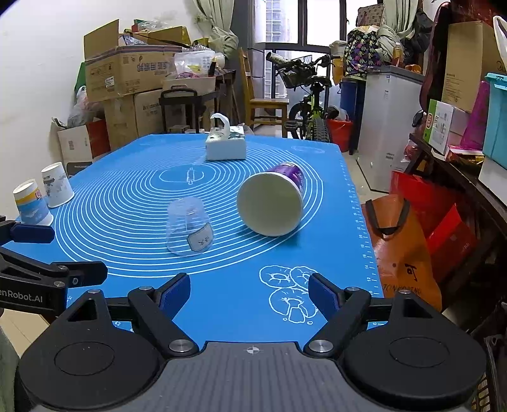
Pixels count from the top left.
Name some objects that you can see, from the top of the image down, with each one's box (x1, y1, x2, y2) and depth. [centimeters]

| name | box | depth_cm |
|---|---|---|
| cardboard box | [84, 20, 182, 101] | 70.0 |
| cardboard box | [132, 26, 191, 46] | 94.6 |
| wooden chair | [239, 48, 289, 138] | 185.4 |
| bicycle | [266, 52, 333, 143] | 137.0 |
| white refrigerator | [357, 66, 424, 192] | 106.3 |
| cardboard box | [103, 89, 185, 150] | 89.7 |
| red bucket | [326, 119, 353, 152] | 190.8 |
| cardboard box | [58, 119, 111, 177] | 97.7 |
| white tissue box | [206, 126, 246, 161] | 50.5 |
| white paper cup | [41, 162, 74, 208] | 35.6 |
| purple and white bucket | [237, 162, 304, 236] | 27.6 |
| red bag | [389, 171, 460, 238] | 80.5 |
| orange bag | [362, 195, 442, 311] | 56.2 |
| red bag | [427, 204, 477, 282] | 56.9 |

